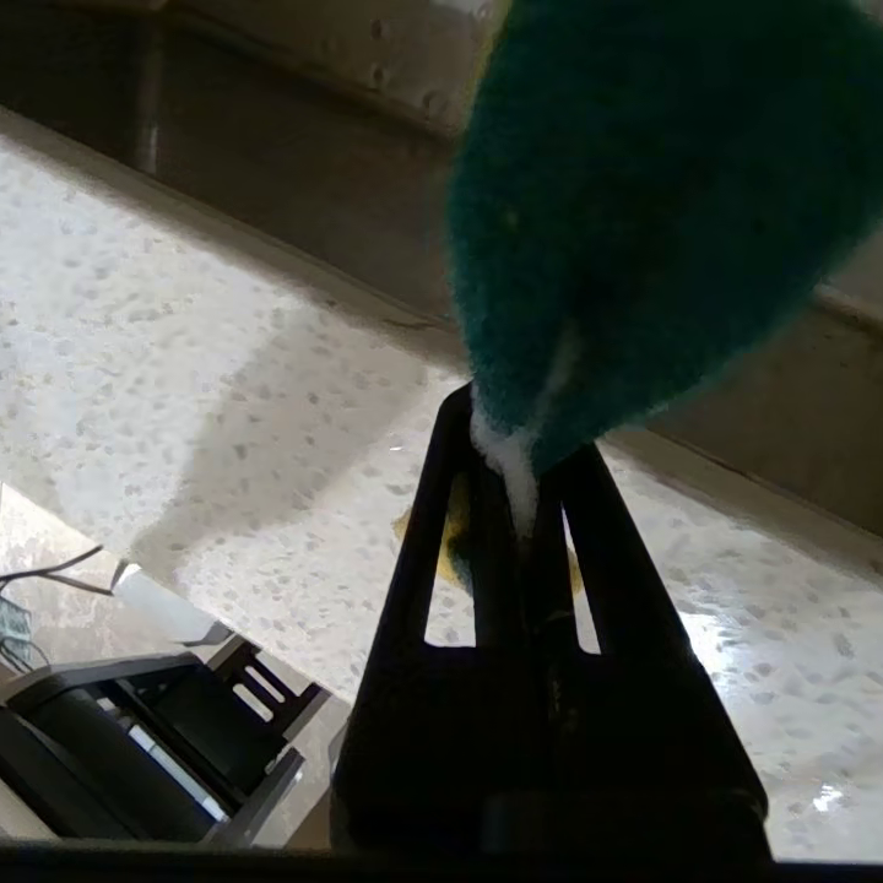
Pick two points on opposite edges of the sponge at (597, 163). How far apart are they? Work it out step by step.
Physical size ~ 4.6 cm
Endpoints: (491, 57), (768, 334)
Apparent size = sqrt((768 - 491)**2 + (334 - 57)**2) = 392 px
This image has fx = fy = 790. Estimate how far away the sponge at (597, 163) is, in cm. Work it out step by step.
Depth = focal length * physical size / apparent size = 790 * 4.6 / 392 = 9.3 cm
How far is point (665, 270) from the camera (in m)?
0.093
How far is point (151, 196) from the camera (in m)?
0.194
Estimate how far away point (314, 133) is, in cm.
39.0
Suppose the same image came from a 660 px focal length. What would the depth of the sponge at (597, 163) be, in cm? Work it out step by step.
Depth = focal length * physical size / apparent size = 660 * 4.6 / 392 = 7.7 cm
